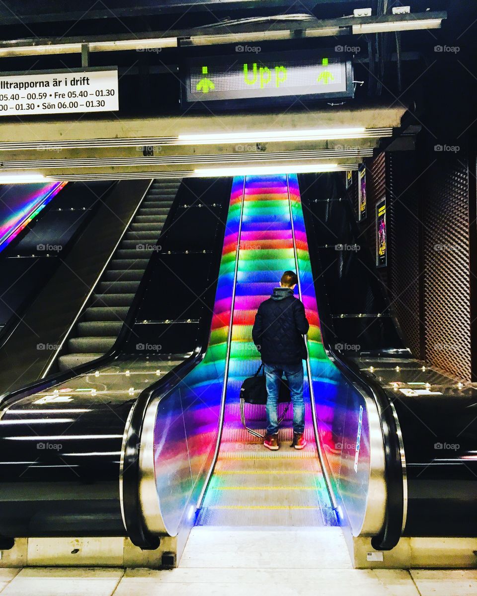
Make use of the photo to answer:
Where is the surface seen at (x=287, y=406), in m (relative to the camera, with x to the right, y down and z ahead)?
(0.59, 1.30, 5.66)

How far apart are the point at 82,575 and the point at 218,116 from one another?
3.35m

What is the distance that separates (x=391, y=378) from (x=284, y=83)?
2.54 m

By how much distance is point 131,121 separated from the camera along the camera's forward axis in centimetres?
388

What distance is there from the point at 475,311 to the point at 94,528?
11.6ft

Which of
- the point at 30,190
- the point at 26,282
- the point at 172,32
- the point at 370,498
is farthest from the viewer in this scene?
the point at 30,190

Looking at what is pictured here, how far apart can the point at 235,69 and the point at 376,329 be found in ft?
11.3

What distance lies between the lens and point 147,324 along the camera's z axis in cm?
600

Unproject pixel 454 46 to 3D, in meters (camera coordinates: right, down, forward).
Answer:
(1.95, -2.26, 4.23)

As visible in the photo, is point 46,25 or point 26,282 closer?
point 46,25

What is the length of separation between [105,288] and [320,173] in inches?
213

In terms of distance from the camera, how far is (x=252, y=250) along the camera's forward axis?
332 inches

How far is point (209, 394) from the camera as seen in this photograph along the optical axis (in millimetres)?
4930

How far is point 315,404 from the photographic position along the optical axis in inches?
217

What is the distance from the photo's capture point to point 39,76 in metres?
3.73

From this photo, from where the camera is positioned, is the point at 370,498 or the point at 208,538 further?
the point at 208,538

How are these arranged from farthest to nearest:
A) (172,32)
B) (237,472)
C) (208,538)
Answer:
(237,472) > (172,32) > (208,538)

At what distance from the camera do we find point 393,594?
2.51 meters

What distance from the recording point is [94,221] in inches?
337

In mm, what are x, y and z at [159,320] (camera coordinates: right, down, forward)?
(-1024, 286, 6082)

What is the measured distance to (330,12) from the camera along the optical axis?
4945mm

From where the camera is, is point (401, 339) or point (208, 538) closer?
point (208, 538)

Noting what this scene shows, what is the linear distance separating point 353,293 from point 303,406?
88.0 inches
